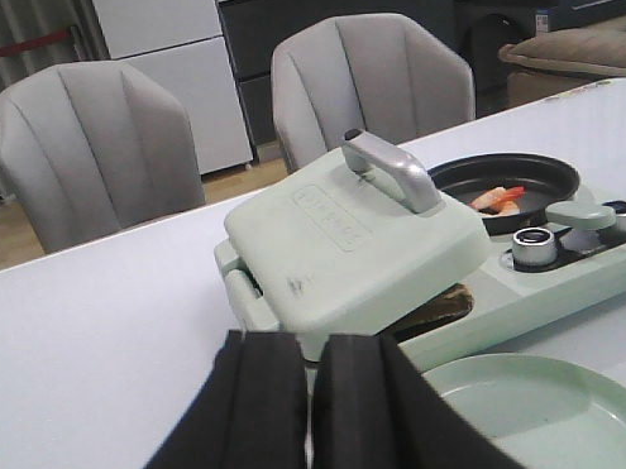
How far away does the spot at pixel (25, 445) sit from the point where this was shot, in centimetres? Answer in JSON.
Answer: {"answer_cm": 52.2}
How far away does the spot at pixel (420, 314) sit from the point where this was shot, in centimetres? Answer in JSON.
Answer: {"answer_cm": 45.8}
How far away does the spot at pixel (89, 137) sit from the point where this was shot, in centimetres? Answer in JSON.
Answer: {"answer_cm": 169.3}
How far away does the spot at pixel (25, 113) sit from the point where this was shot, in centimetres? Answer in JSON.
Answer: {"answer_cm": 158.8}
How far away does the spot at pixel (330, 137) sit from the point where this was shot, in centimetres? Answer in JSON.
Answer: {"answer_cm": 146.4}
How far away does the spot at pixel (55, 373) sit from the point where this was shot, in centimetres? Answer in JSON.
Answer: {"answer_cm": 61.4}
